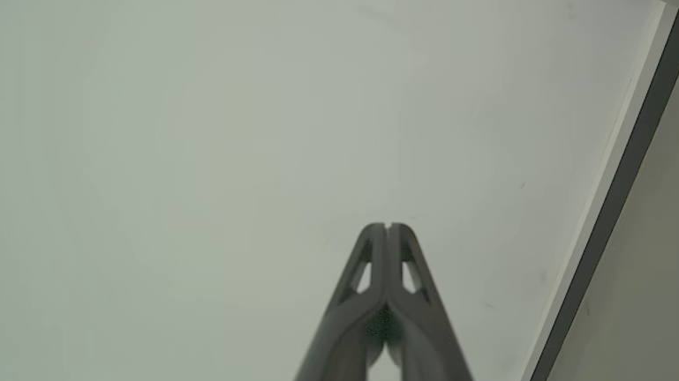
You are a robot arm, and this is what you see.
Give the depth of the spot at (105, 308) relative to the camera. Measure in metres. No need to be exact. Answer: ~0.87 m.
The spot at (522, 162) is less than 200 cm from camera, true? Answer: Yes.
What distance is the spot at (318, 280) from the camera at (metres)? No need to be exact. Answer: ~0.82 m.
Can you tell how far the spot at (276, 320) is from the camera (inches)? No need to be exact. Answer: ~35 in.
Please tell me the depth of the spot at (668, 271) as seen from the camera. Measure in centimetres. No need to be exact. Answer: ~60 cm.
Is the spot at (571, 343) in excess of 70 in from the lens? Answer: No.
